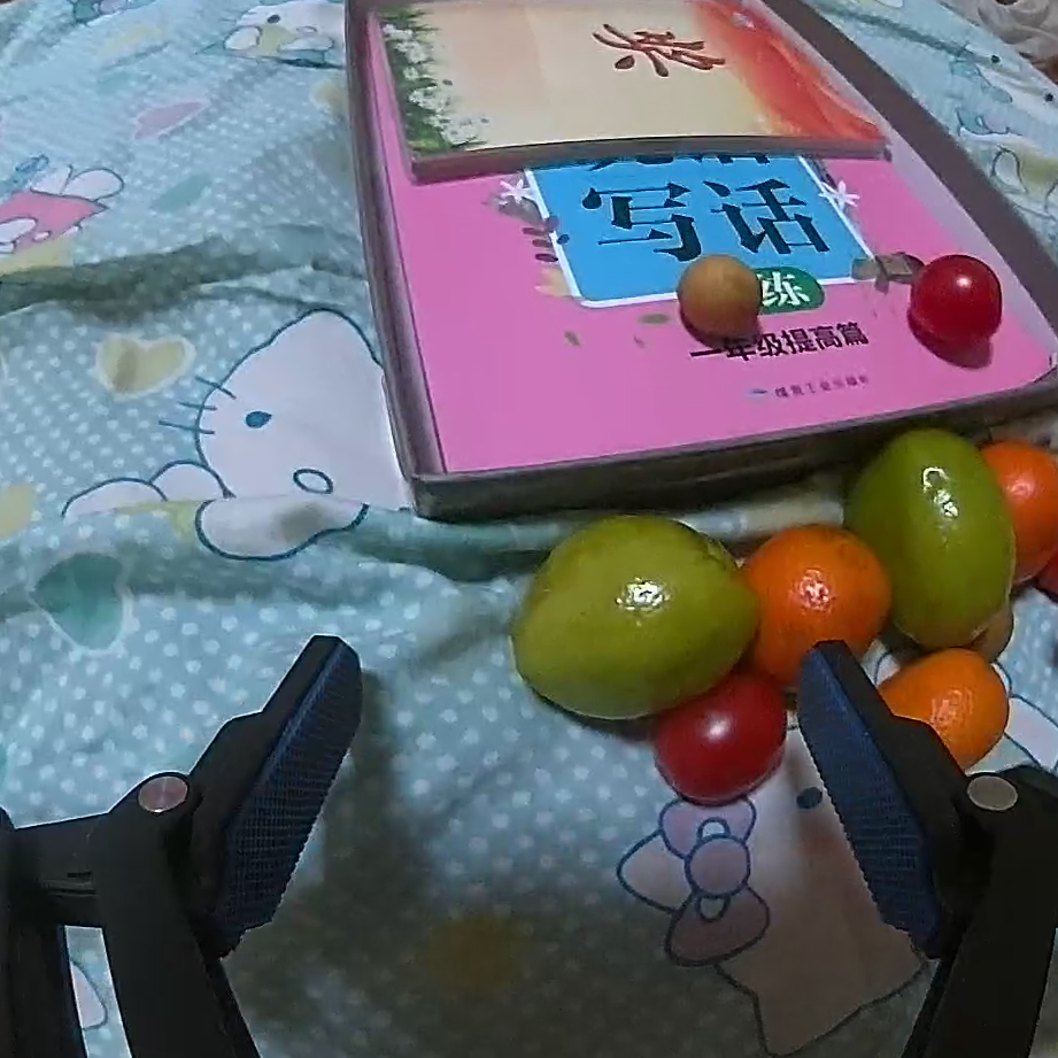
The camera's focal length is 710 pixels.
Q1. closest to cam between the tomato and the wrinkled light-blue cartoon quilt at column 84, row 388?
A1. the tomato

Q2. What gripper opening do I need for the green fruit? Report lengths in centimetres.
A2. 4.4 centimetres

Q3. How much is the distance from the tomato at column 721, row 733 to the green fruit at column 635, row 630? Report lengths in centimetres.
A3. 3.3 centimetres

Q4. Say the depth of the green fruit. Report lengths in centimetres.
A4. 13.0 centimetres

